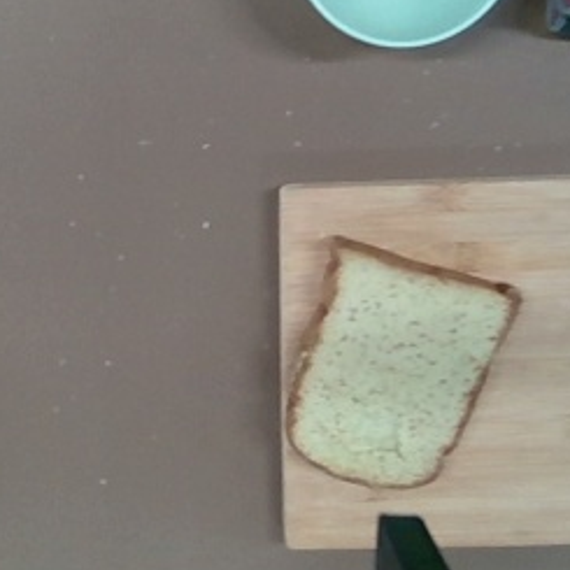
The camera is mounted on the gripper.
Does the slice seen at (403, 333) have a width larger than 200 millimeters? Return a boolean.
false
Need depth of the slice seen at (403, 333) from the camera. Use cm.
53.2
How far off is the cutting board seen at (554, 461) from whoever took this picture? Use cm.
56.1
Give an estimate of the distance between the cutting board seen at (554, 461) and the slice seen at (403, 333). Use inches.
5.4
